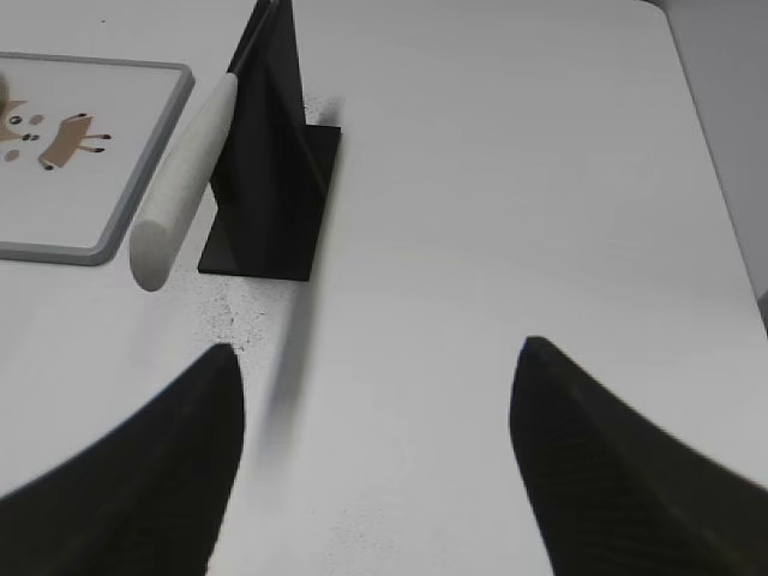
Need the left-right offset of the black stand located at (x=273, y=171) wrt the fingertips.
A. right: 67 mm
B. left: 67 mm
B. left: 67 mm
How far must I push the gripper forward so the fingertips line up with the black stand located at (x=273, y=171)?
A. 161 mm
B. 289 mm
B. 289 mm
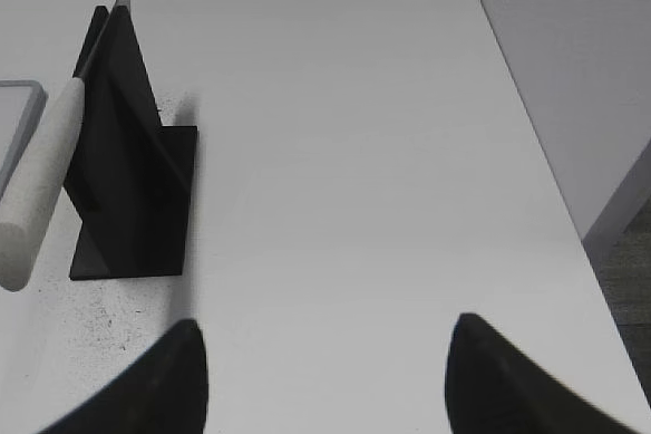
Need the left-right offset of the black stand located at (x=128, y=179) wrt the fingertips.
A. left: 133 mm
B. right: 133 mm
A. left: 133 mm
How far must I push the gripper forward so the fingertips line up with the black stand located at (x=128, y=179)?
A. 180 mm
B. 264 mm
B. 264 mm
